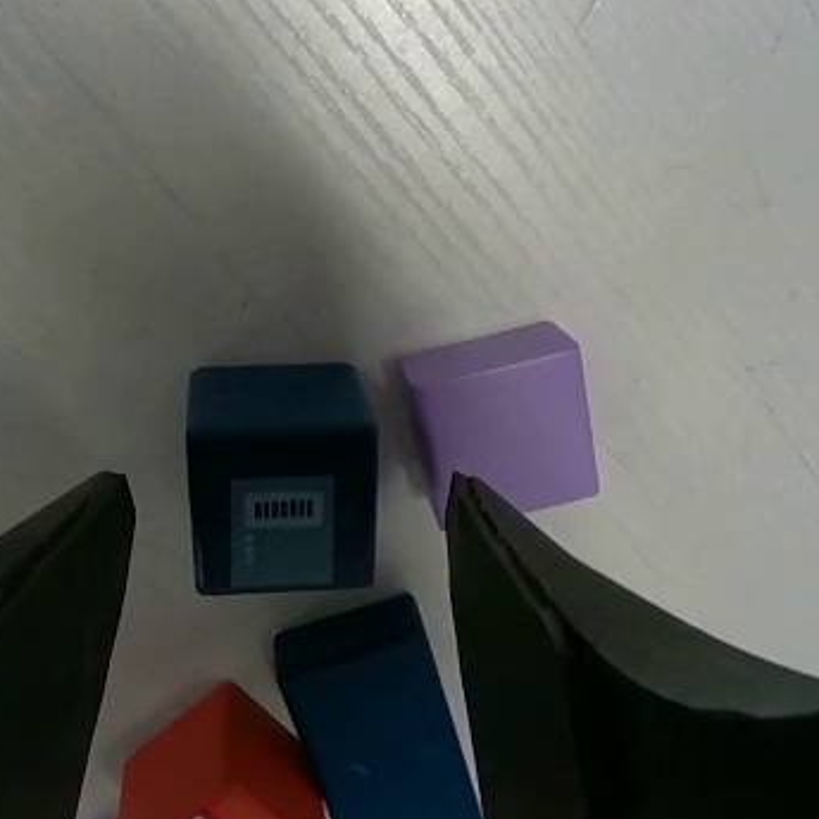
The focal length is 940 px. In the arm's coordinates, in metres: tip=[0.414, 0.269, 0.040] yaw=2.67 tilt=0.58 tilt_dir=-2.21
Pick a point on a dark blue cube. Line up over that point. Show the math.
Dark blue cube: pixel (282, 477)
Where the gripper would land: (287, 496)
Error right in the picture ≈ -0.001 m
Error up in the picture ≈ 0.006 m
Picture right, in the arm's axes = (cos(yaw), sin(yaw)) = (cos(2.67), sin(2.67)) = (-0.891, 0.454)
Picture up, in the arm's axes = (-sin(yaw), cos(yaw)) = (-0.454, -0.891)
Move = error right × picture right + error up × picture up = -0.001 × (-0.891, 0.454) + 0.006 × (-0.454, -0.891) = (-0.002, -0.006) m
New position = tip + move = (0.414, 0.269) + (-0.002, -0.006) = (0.412, 0.263) m
Length of the move = √((-0.002)² + (-0.006)²) = 0.006 m
Already lined up (within 0.02 m)? 0.006 < 0.02, so yes
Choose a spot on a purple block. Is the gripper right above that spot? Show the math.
Purple block: pixel (501, 420)
Where the gripper would land: (287, 496)
Error right in the picture ≈ 0.038 m
Error up in the picture ≈ 0.008 m
Picture right, in the arm's axes = (cos(yaw), sin(yaw)) = (cos(2.67), sin(2.67)) = (-0.891, 0.454)
Picture up, in the arm's axes = (-sin(yaw), cos(yaw)) = (-0.454, -0.891)
Move = error right × picture right + error up × picture up = 0.038 × (-0.891, 0.454) + 0.008 × (-0.454, -0.891) = (-0.037, 0.010) m
New position = tip + move = (0.414, 0.269) + (-0.037, 0.010) = (0.377, 0.279) m
Length of the move = √((-0.037)² + 0.010²) = 0.038 m
Lined up (within 0.02 m)? 0.038 ≥ 0.02, so no
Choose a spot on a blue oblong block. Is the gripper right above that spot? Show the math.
Blue oblong block: pixel (382, 741)
Where the gripper would land: (287, 496)
Error right in the picture ≈ 0.019 m
Error up in the picture ≈ -0.059 m
Picture right, in the arm's axes = (cos(yaw), sin(yaw)) = (cos(2.67), sin(2.67)) = (-0.891, 0.454)
Picture up, in the arm's axes = (-sin(yaw), cos(yaw)) = (-0.454, -0.891)
Move = error right × picture right + error up × picture up = 0.019 × (-0.891, 0.454) + (-0.059) × (-0.454, -0.891) = (0.010, 0.061) m
New position = tip + move = (0.414, 0.269) + (0.010, 0.061) = (0.424, 0.330) m
Length of the move = √(0.010² + 0.061²) = 0.062 m
Lined up (within 0.02 m)? 0.062 ≥ 0.02, so no
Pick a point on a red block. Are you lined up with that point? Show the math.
Red block: pixel (222, 817)
Where the gripper would land: (287, 496)
Error right in the picture ≈ -0.012 m
Error up in the picture ≈ -0.061 m
Picture right, in the arm's axes = (cos(yaw), sin(yaw)) = (cos(2.67), sin(2.67)) = (-0.891, 0.454)
Picture up, in the arm's axes = (-sin(yaw), cos(yaw)) = (-0.454, -0.891)
Move = error right × picture right + error up × picture up = -0.012 × (-0.891, 0.454) + (-0.061) × (-0.454, -0.891) = (0.038, 0.049) m
New position = tip + move = (0.414, 0.269) + (0.038, 0.049) = (0.452, 0.318) m
Length of the move = √(0.038² + 0.049²) = 0.062 m
Lined up (within 0.02 m)? 0.062 ≥ 0.02, so no
